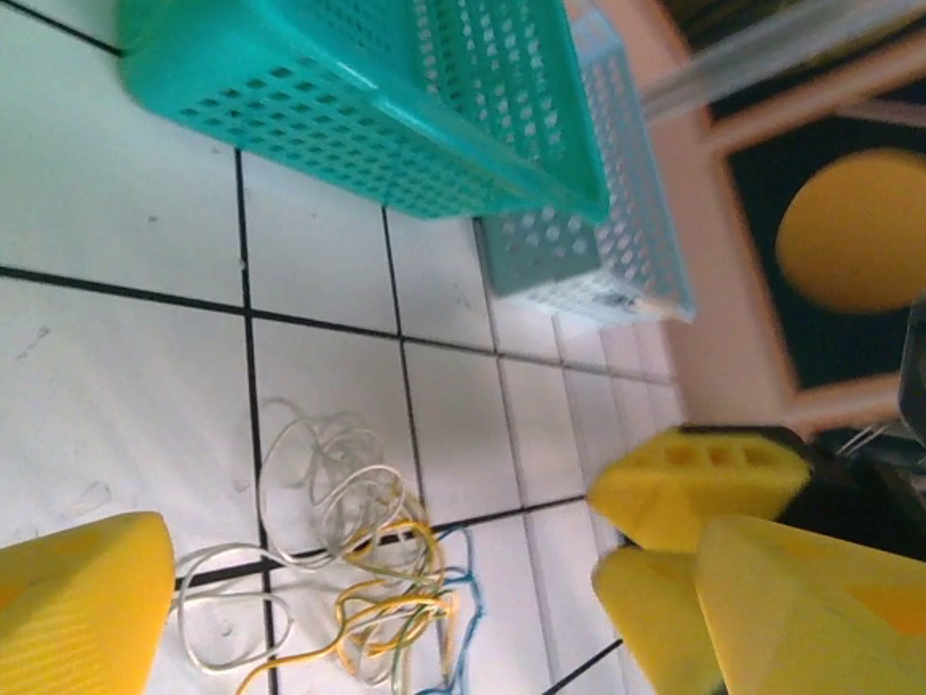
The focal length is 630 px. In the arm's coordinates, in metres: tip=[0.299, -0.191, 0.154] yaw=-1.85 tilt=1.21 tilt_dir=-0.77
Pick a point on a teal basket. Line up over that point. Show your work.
Teal basket: pixel (374, 79)
Going straight down, the gripper lands at: (28, 598)
Error right in the picture ≈ 0.015 m
Error up in the picture ≈ 0.140 m
Picture right, in the arm's axes = (cos(yaw), sin(yaw)) = (cos(-1.85), sin(-1.85)) = (-0.276, -0.961)
Picture up, in the arm's axes = (-sin(yaw), cos(yaw)) = (0.961, -0.276)
Move = error right × picture right + error up × picture up = 0.015 × (-0.276, -0.961) + 0.140 × (0.961, -0.276) = (0.130, -0.053) m
Goal = tip + move = (0.299, -0.191) + (0.130, -0.053) = (0.429, -0.244) m
Distance to move = √(0.130² + (-0.053)²) = 0.140 m
Lined up before moving (within 0.02 m)? 0.140 ≥ 0.02, so no
